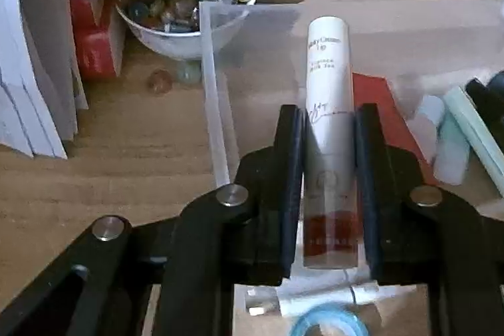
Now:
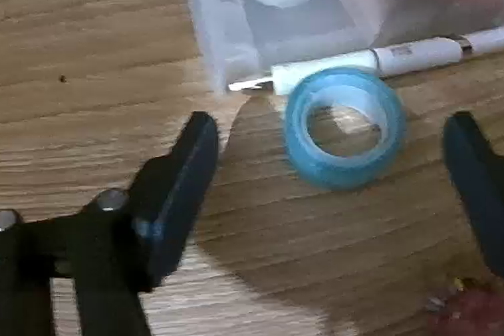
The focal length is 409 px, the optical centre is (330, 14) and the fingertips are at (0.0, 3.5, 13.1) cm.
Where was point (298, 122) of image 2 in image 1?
out of view
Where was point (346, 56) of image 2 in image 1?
[332, 293]
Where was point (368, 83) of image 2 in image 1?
[347, 317]
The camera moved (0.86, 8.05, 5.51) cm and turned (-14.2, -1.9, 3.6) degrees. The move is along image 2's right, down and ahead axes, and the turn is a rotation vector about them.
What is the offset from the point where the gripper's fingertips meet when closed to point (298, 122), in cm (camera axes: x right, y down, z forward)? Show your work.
In image 1: out of view, so can't triangulate
Estimated depth: about 12.5 cm
Right of the camera = (x - centre x) * depth / focal length = (298 - 330) * 12.5 / 409 = -1.0 cm
Down from the camera = (y - centre y) * depth / focal length = (122 - 14) * 12.5 / 409 = 3.3 cm
Offset = (right, down, depth) - fingertips = (-1.0, 3.3, 12.5) - (0.0, 3.5, 13.1) = (-1.0, -0.2, -0.6) cm
Is that point where the fingertips would close? yes
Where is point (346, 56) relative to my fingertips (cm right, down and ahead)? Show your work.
In image 1: (332, 293)
Lens distortion: too large to triangulate
Estimated depth: about 15.0 cm
Right of the camera = (x - centre x) * depth / focal length = (346 - 330) * 15.0 / 409 = 0.6 cm
Down from the camera = (y - centre y) * depth / focal length = (56 - 14) * 15.0 / 409 = 1.5 cm
Offset = (right, down, depth) - fingertips = (0.6, 1.5, 15.0) - (0.0, 3.5, 13.1) = (0.6, -2.0, 1.9) cm
Is that point where the fingertips would close? no
